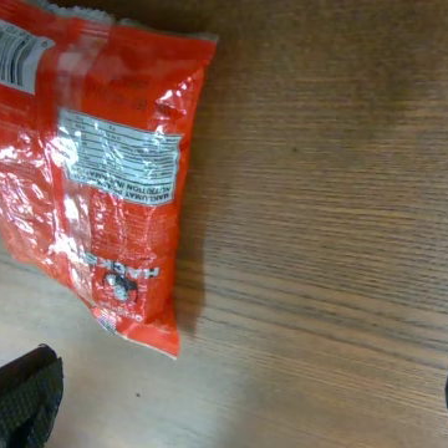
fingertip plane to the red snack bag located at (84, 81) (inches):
2.7
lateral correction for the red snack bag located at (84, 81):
left
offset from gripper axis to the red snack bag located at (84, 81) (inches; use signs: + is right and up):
(-2.2, 2.3)
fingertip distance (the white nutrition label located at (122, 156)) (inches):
3.5
